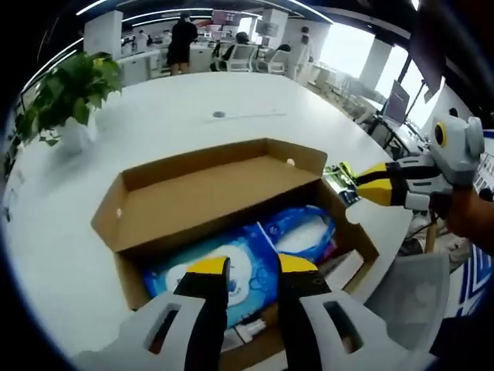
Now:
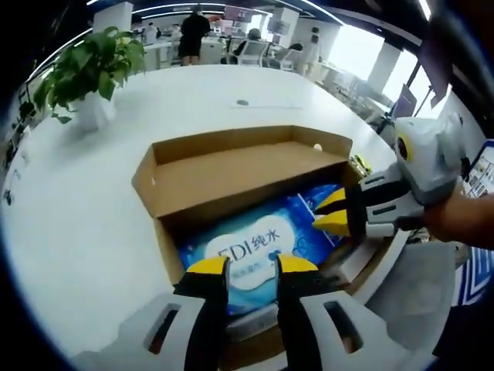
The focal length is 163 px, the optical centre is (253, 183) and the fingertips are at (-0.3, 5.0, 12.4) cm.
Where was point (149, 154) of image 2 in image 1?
[116, 185]
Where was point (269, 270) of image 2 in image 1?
[234, 297]
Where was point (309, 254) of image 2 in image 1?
[268, 284]
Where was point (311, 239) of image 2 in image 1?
[270, 269]
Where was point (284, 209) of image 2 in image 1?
[242, 238]
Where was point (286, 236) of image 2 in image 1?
[243, 266]
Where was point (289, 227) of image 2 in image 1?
[247, 257]
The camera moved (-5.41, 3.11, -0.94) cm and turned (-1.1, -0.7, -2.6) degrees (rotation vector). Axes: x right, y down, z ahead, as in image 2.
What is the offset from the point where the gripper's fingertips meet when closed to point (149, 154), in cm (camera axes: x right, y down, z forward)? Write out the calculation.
In image 1: (116, 185)
Lens distortion: too large to triangulate
Depth ≈ 19.2 cm
Right of the camera ≈ -14.5 cm
Down from the camera ≈ -4.0 cm
From the fingertips = (right, down, depth) - fingertips = (-14.5, -4.0, 19.2) - (-0.3, 5.0, 12.4) = (-14.2, -9.0, 6.8) cm
Between the fingers? no
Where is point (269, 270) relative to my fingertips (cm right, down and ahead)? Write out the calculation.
In image 1: (234, 297)
Lens distortion: too large to triangulate
Depth ≈ 16.6 cm
Right of the camera ≈ 1.9 cm
Down from the camera ≈ 9.8 cm
From the fingertips = (right, down, depth) - fingertips = (1.9, 9.8, 16.6) - (-0.3, 5.0, 12.4) = (2.2, 4.8, 4.2) cm
Between the fingers? no
